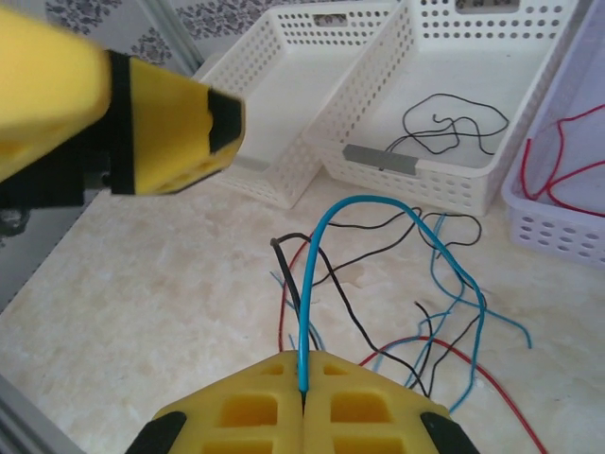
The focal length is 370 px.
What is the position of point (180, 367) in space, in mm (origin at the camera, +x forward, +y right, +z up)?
(408, -135, -150)

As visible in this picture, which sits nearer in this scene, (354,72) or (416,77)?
(354,72)

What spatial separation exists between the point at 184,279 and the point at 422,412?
451 millimetres

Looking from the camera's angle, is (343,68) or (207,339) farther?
(343,68)

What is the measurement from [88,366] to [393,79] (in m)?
0.558

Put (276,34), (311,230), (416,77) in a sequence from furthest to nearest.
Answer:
(276,34) → (416,77) → (311,230)

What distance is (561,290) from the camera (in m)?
0.315

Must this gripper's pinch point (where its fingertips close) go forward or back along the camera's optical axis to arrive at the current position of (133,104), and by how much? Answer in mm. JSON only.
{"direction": "forward", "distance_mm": 51}

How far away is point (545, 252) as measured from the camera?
1.088 feet

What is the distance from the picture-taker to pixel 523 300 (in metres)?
0.322

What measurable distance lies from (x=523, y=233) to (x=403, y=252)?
11.2 cm

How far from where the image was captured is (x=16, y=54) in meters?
0.073

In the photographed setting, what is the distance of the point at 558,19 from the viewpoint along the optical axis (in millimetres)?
432

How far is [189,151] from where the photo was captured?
142 mm

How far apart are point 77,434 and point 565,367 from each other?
1.593 feet

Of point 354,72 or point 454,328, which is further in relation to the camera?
point 354,72

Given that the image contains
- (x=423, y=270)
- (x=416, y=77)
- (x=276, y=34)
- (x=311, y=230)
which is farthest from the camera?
(x=276, y=34)

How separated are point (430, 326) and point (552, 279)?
113 mm

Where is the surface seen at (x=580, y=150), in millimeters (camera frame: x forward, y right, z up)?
(375, 283, 82)

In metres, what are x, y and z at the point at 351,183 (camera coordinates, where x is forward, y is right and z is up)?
(0.462, 0.060, 0.060)

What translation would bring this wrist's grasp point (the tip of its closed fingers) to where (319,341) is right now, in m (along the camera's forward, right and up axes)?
(0.275, 0.016, -0.074)

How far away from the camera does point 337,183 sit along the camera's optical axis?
474 millimetres

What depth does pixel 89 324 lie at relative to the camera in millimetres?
496

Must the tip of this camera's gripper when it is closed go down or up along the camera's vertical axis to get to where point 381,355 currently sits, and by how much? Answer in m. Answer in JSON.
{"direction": "down", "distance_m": 0.078}

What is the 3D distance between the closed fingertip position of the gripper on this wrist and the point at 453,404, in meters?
0.259

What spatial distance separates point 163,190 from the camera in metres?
0.159

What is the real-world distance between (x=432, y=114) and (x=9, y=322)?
682 millimetres
